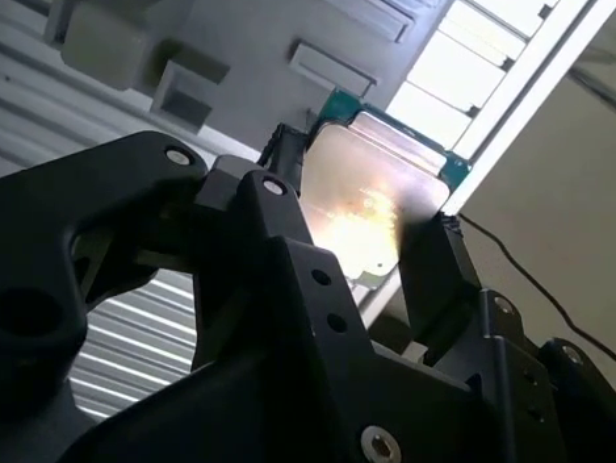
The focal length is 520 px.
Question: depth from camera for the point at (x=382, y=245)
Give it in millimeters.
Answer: about 152mm

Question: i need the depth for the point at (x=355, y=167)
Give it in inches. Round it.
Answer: about 5in

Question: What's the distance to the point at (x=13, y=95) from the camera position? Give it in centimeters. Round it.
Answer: about 38cm

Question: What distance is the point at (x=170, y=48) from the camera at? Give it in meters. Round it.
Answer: about 0.35m

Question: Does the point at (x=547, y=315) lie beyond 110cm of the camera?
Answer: yes

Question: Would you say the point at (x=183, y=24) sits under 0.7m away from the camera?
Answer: yes

